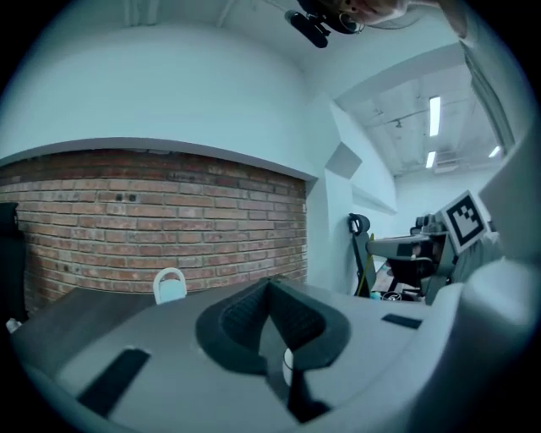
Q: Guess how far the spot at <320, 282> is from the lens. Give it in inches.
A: Around 32.0 inches
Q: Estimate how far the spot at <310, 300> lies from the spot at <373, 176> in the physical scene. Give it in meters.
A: Around 2.386 meters
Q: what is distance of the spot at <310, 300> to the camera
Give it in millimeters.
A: Around 69 millimeters
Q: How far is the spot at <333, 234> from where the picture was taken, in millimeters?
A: Around 805 millimeters
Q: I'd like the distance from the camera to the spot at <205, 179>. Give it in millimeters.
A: Around 591 millimeters
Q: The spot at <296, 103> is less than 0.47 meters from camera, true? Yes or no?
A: No
